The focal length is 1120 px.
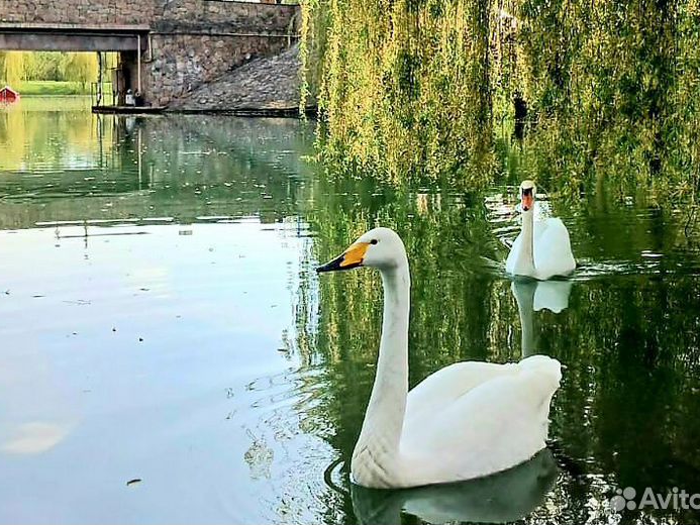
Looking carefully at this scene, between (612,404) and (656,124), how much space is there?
1.79 m

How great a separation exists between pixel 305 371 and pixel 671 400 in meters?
2.19

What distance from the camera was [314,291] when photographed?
9392 mm

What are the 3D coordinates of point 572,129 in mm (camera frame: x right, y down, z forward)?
(1457, -871, 7347)

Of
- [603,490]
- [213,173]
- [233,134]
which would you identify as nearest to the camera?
[603,490]

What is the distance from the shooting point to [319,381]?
22.2 ft

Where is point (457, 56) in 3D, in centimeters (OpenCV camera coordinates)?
(75, -144, 783)

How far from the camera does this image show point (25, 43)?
4194 cm

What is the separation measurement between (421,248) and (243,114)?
31.5 metres

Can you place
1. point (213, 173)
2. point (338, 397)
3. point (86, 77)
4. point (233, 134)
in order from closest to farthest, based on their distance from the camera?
point (338, 397) < point (213, 173) < point (233, 134) < point (86, 77)

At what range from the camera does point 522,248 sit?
31.8ft

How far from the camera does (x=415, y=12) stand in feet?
26.4

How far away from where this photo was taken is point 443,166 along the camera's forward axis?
27.3ft

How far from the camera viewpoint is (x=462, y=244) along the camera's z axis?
11.5 metres

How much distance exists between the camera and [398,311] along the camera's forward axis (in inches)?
207

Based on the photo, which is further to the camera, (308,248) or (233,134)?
(233,134)

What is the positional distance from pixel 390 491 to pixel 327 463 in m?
0.47

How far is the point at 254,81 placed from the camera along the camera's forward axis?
4379cm

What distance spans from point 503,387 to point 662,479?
87cm

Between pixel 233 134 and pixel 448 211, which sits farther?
pixel 233 134

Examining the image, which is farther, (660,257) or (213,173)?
(213,173)

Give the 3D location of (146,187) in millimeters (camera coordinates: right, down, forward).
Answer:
(-3189, -1182, 17620)

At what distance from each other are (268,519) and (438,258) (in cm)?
614
